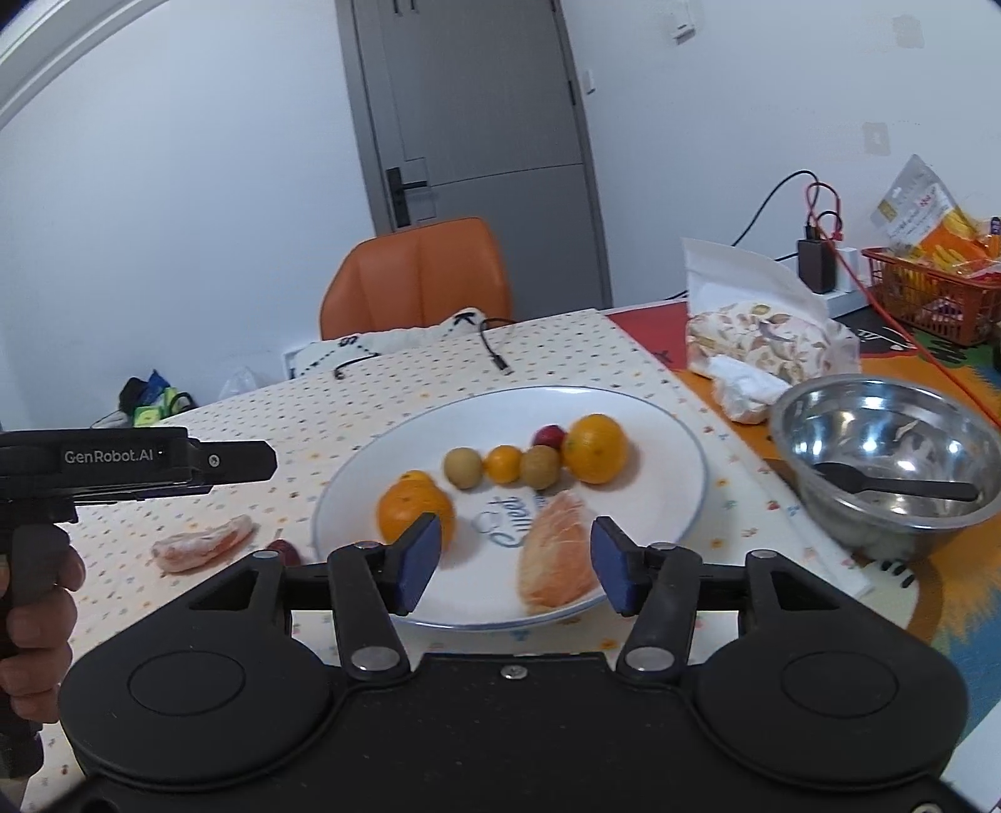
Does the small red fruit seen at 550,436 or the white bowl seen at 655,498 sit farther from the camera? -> the small red fruit
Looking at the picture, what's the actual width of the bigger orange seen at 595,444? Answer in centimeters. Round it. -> 4 centimeters
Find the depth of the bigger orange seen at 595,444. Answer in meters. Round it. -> 0.26 meters
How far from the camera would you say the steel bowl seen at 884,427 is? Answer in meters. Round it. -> 0.21 meters
